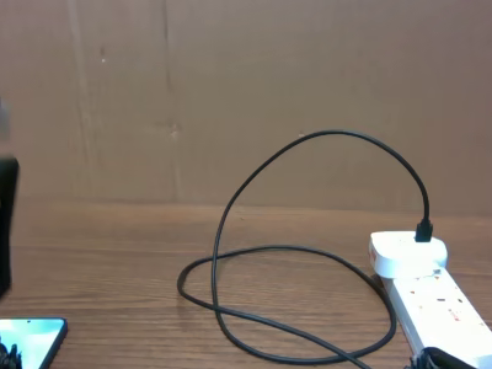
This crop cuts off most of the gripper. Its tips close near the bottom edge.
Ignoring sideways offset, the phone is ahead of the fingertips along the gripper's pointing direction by 21.4 cm.
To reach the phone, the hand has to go left.
